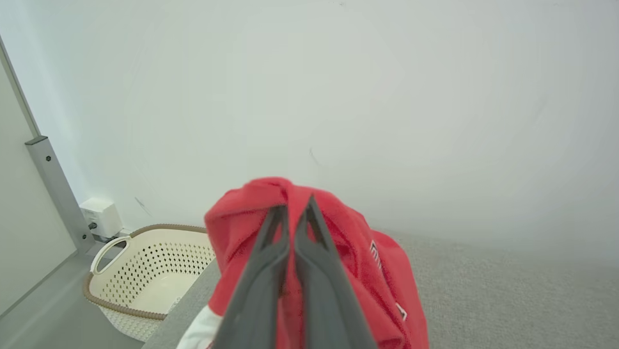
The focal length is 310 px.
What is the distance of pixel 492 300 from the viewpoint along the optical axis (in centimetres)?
26.8

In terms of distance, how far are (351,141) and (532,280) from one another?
0.916ft

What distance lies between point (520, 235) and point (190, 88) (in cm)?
56.5

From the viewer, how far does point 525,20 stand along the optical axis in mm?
364

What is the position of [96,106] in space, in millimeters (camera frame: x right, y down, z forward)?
(-429, -137, 591)

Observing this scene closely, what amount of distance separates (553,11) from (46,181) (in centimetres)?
89.2

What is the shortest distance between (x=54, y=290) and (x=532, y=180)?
3.216 ft

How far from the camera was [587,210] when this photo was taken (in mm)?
433

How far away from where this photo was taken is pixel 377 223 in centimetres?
53.1

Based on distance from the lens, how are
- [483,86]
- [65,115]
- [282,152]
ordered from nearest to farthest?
[483,86] → [282,152] → [65,115]

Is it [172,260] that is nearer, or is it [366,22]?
[366,22]

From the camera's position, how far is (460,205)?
1.571 ft

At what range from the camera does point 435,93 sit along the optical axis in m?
0.423

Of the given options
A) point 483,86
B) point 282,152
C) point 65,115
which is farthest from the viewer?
point 65,115

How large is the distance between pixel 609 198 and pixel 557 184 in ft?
0.215

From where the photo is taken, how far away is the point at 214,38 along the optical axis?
0.473 metres

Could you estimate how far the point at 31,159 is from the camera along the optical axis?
0.581m

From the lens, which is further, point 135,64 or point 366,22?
point 135,64

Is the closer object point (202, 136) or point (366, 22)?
point (366, 22)

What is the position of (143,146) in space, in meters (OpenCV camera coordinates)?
(-0.333, -0.055, 0.601)

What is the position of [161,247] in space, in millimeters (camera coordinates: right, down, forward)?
(-338, 166, 687)

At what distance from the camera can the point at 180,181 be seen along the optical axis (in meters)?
0.614

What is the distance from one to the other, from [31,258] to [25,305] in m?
0.135
